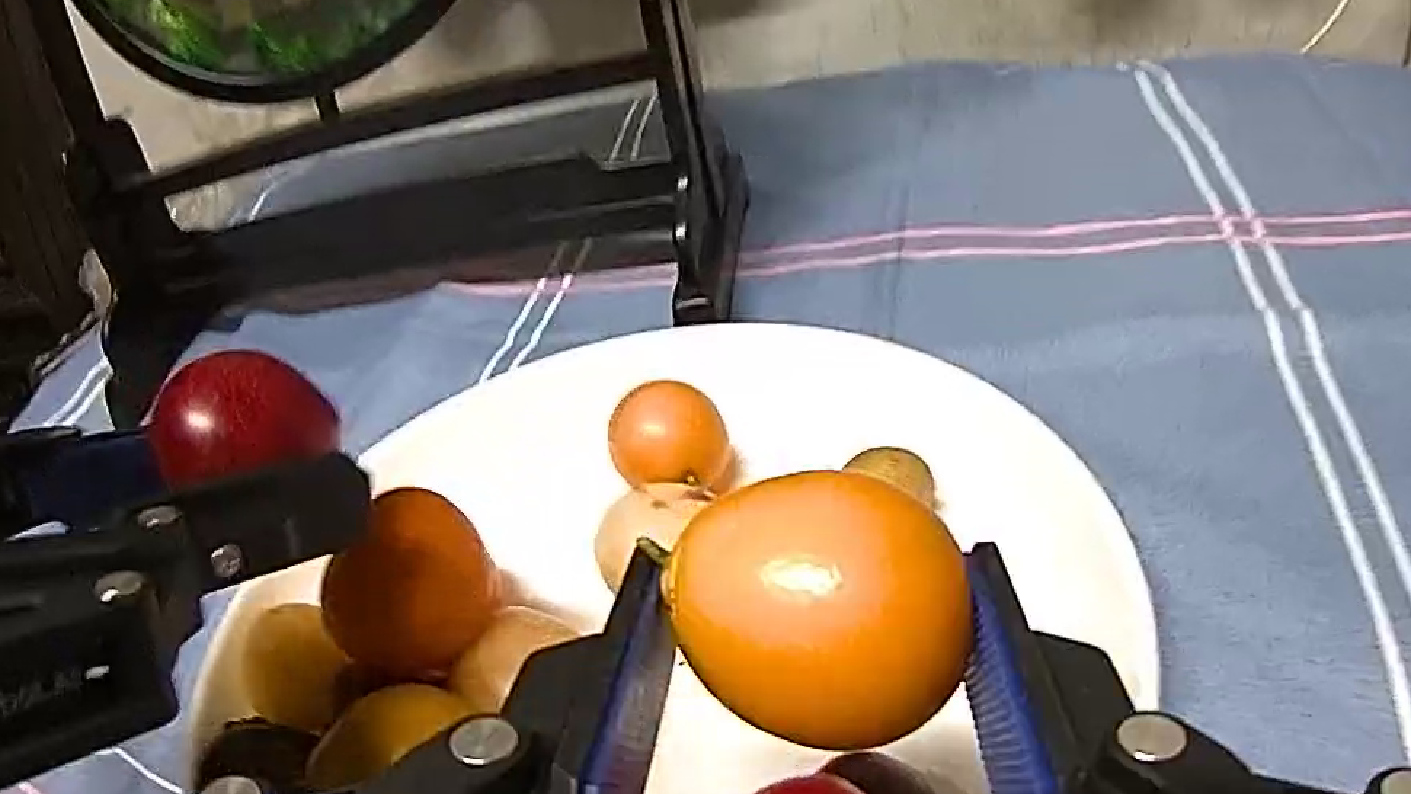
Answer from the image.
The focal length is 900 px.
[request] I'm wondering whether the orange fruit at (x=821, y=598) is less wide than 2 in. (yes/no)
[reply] yes
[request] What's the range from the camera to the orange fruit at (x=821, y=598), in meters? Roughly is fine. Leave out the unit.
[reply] 0.10
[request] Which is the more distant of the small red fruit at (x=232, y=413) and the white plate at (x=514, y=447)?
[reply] white plate
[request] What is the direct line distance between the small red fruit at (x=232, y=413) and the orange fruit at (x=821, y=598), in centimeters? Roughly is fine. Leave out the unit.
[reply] 12
